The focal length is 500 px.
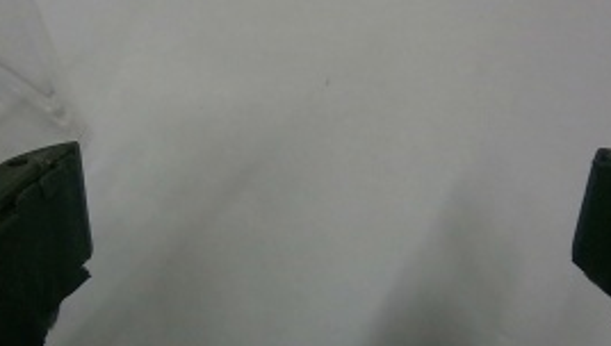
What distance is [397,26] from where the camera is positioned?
170 millimetres

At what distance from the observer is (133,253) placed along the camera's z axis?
0.120 metres

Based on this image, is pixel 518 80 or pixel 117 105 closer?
pixel 117 105

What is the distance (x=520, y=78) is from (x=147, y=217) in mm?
127

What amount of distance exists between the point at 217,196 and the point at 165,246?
1.9 cm

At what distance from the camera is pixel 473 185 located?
0.469 ft

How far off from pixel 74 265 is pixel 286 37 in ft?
0.341

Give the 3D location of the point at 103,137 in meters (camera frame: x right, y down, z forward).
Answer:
(-0.055, -0.010, 0.133)

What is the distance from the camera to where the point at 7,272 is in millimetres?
66

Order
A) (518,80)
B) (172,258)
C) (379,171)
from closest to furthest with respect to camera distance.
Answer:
1. (172,258)
2. (379,171)
3. (518,80)

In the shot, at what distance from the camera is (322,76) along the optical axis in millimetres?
155

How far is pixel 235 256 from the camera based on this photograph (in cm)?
12.3

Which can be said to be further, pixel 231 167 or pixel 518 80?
pixel 518 80

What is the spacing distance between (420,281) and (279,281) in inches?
1.40

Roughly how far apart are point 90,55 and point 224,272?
79 millimetres

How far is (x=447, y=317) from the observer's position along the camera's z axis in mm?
123

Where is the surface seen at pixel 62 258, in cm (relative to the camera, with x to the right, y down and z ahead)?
(-3.9, 1.4, 7.9)

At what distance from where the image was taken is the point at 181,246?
122 millimetres

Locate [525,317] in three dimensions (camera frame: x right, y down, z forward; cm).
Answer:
(5.4, 3.6, 12.6)

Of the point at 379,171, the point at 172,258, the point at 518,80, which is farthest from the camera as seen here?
the point at 518,80

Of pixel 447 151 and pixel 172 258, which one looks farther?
pixel 447 151

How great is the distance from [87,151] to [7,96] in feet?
0.099

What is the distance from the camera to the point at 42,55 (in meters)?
0.143
